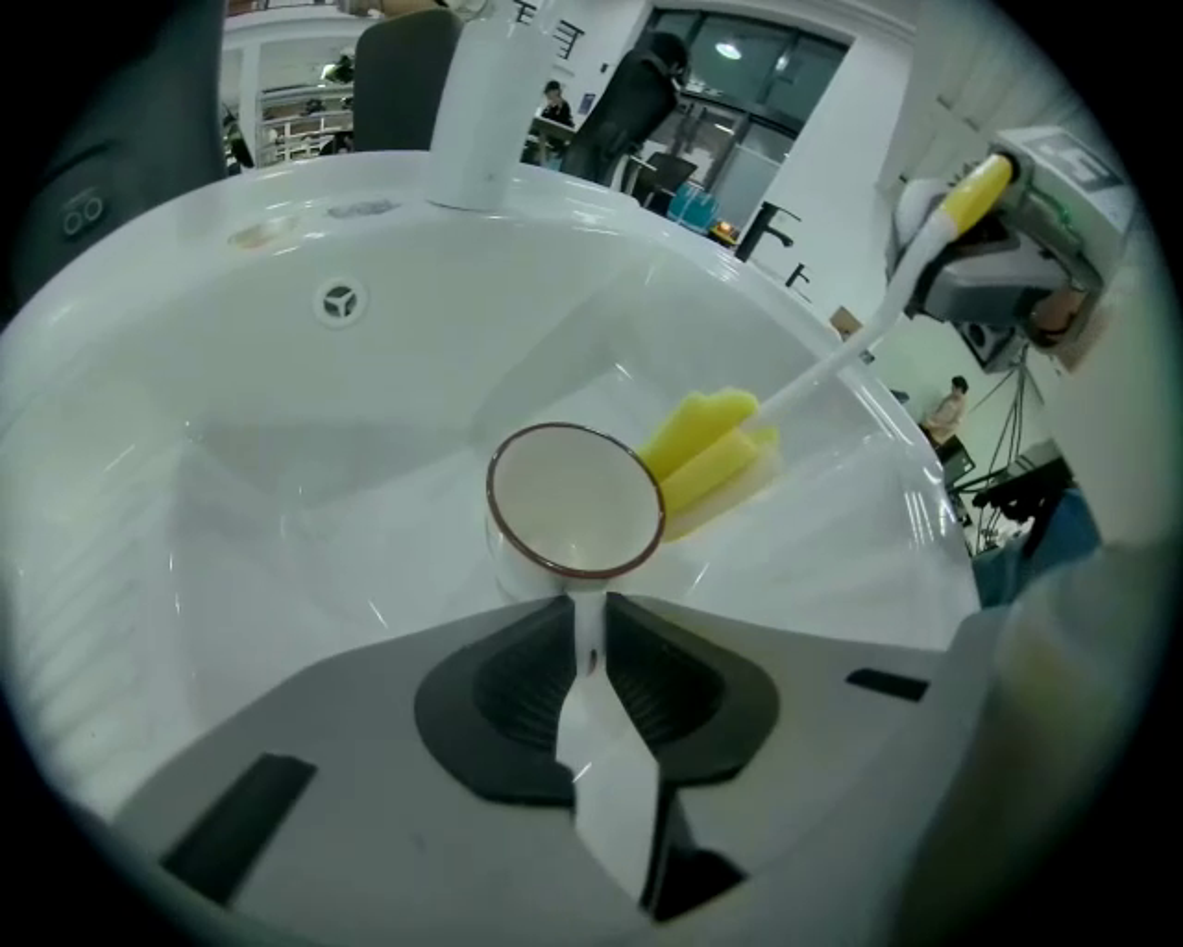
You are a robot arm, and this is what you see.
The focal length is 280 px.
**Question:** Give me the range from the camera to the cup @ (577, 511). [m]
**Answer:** 0.12

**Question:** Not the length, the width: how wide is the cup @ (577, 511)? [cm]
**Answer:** 8

